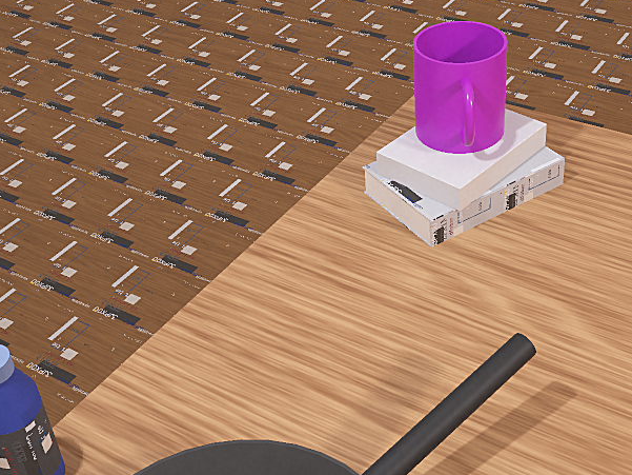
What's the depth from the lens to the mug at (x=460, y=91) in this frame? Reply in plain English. It's about 96.0cm away.
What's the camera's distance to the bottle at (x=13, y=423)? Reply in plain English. The depth is 73.4cm.
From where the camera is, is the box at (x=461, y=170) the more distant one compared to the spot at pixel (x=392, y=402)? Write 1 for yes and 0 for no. 1
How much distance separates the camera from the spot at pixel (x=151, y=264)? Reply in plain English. It's about 217.7cm away.
